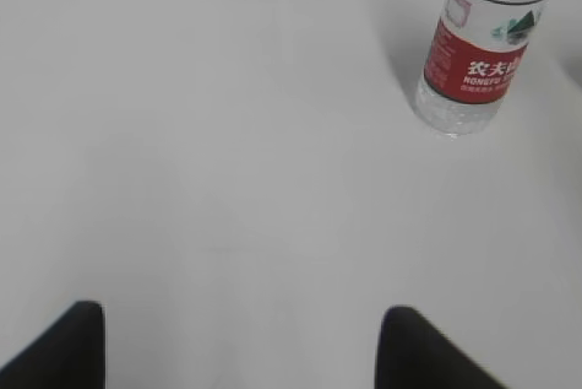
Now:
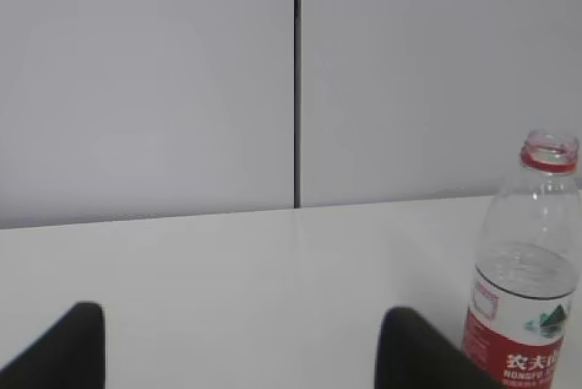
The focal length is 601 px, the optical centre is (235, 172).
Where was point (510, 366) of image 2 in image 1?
[471, 72]
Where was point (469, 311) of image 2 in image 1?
[441, 21]
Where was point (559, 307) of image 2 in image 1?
[529, 13]
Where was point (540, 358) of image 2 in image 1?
[501, 65]
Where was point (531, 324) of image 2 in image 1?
[498, 31]
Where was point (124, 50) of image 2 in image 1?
out of view
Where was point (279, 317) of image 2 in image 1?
[254, 38]
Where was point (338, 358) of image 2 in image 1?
[309, 75]
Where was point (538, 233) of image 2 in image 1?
out of view
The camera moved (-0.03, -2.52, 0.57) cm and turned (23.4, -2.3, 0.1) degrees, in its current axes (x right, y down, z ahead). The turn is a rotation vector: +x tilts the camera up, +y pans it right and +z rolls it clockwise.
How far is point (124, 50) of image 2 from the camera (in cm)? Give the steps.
Match in image 1: out of view, so can't triangulate
Depth ≈ 65.1 cm
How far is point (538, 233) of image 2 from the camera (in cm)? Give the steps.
Match in image 1: out of view, so can't triangulate
Depth ≈ 37.2 cm
